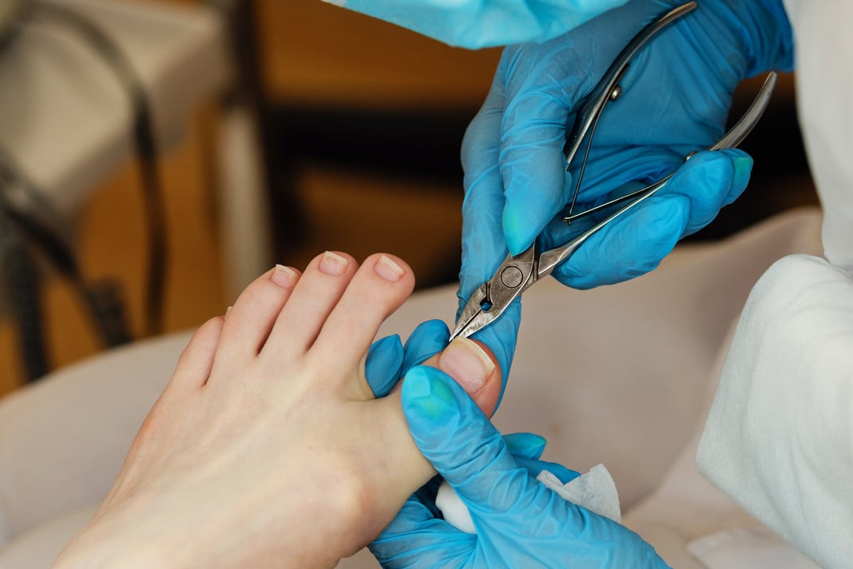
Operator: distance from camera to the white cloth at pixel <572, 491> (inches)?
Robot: It's about 15.0 in away.
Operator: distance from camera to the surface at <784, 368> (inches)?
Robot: It's about 14.1 in away.
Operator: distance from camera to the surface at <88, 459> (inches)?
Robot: It's about 17.9 in away.
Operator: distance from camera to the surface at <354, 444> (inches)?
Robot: It's about 15.5 in away.
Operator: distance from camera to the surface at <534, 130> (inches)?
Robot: It's about 15.9 in away.
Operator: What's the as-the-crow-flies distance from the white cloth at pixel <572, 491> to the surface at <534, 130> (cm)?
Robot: Best guess: 10.9 cm.
